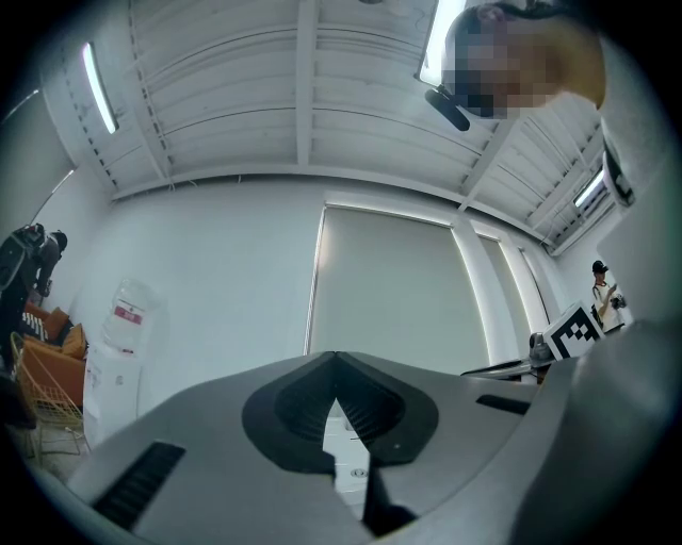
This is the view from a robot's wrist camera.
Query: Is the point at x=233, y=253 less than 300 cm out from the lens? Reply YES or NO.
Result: YES
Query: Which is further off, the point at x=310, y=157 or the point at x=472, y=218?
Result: the point at x=472, y=218
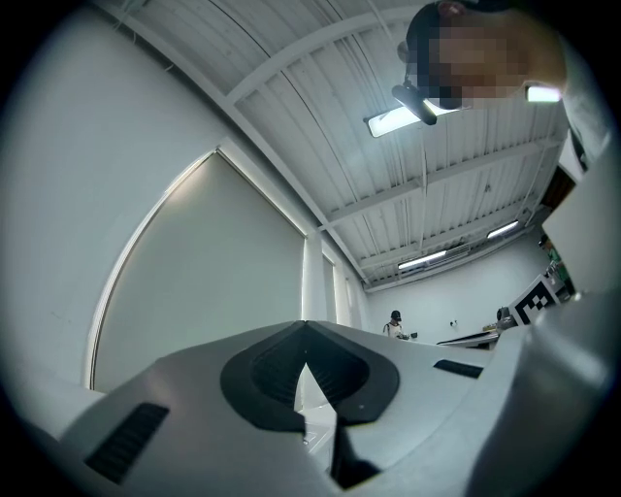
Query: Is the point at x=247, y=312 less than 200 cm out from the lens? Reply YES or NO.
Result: YES
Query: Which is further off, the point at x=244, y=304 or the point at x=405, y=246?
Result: the point at x=405, y=246
